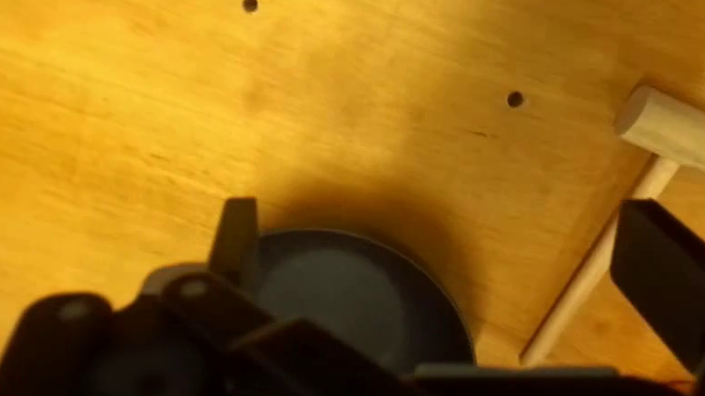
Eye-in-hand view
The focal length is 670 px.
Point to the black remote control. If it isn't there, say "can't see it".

can't see it

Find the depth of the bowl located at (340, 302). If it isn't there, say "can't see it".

42.1 centimetres

